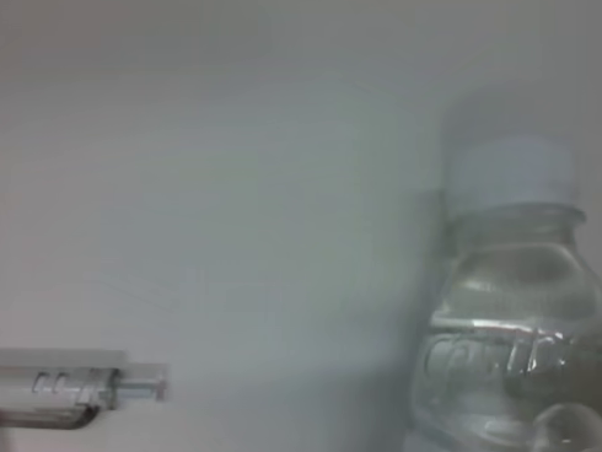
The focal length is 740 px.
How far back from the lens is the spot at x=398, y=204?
About 0.210 meters

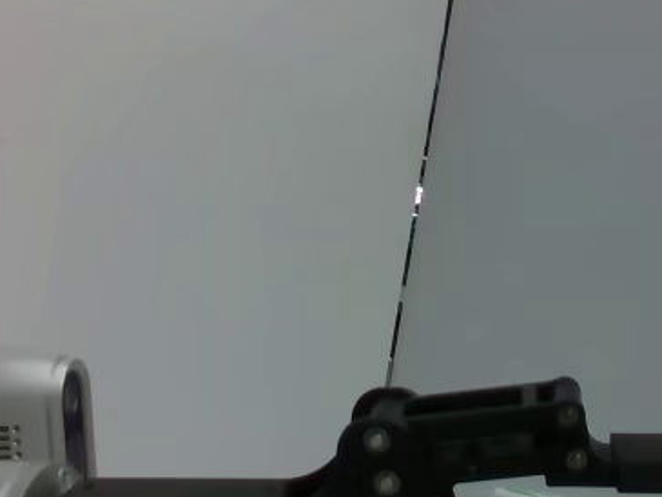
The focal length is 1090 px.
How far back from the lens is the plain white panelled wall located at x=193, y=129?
About 0.792 meters

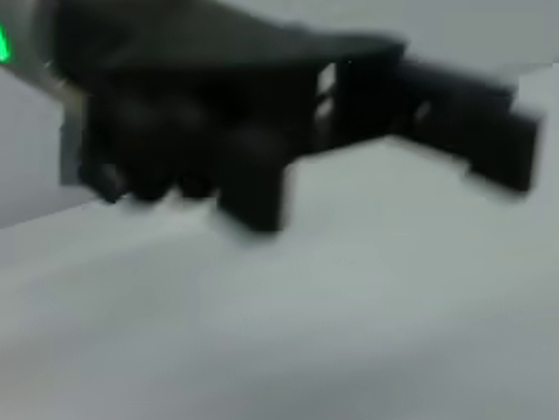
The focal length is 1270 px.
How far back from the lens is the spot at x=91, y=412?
About 0.546 meters

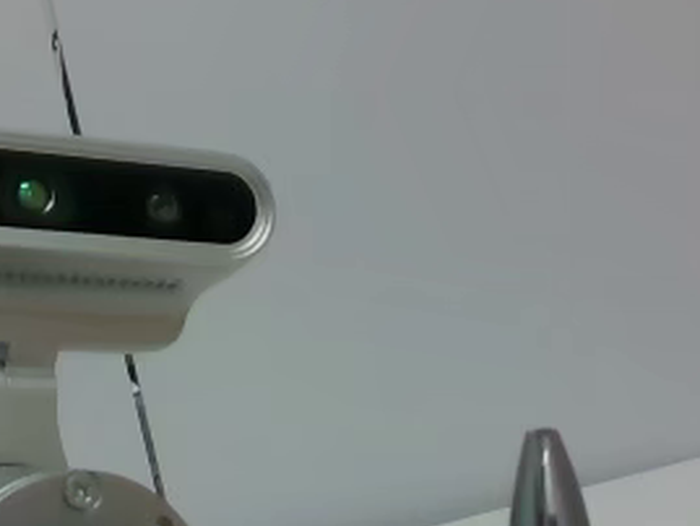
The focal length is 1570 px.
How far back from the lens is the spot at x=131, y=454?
About 0.784 meters

